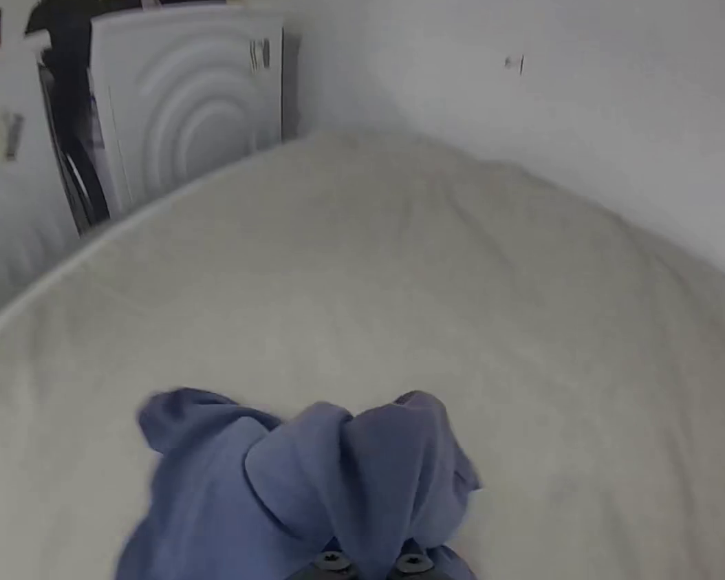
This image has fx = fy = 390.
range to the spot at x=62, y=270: 45 cm
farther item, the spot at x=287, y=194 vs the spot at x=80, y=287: the spot at x=287, y=194
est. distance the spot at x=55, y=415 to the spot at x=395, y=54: 107 cm
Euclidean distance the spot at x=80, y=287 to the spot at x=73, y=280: 3 cm
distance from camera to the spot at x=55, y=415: 28 cm
